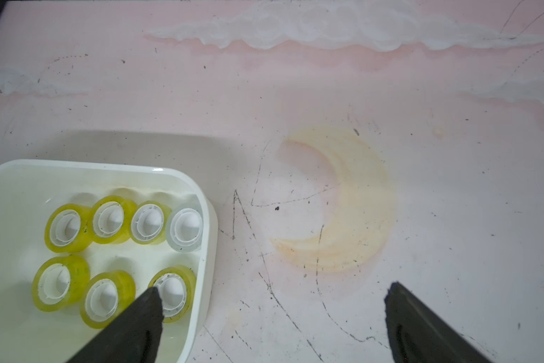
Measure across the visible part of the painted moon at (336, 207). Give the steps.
Physical span ≈ 14.8 cm
Edges: (327, 271), (348, 129)
Span in the image = √((348 − 327)² + (271 − 129)²) = 144 px
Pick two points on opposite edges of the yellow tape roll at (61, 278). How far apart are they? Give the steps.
Physical span ≈ 4.9 cm
Edges: (52, 258), (68, 304)
Span in the image = √((68 − 52)² + (304 − 258)²) = 49 px
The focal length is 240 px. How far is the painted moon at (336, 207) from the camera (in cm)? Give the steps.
Depth = focal length × physical span ÷ span in the image = 240 × 14.8 ÷ 144 = 24.7 cm
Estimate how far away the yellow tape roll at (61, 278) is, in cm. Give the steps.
Depth = focal length × physical span ÷ span in the image = 240 × 4.9 ÷ 49 = 24.0 cm
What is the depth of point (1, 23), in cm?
37.8
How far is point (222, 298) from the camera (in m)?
0.24
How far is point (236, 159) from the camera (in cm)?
28.3
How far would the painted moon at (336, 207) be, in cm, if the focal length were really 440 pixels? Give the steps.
Depth = focal length × physical span ÷ span in the image = 440 × 14.8 ÷ 144 = 45.2 cm
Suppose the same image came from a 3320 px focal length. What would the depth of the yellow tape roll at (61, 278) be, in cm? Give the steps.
Depth = focal length × physical span ÷ span in the image = 3320 × 4.9 ÷ 49 = 332.0 cm
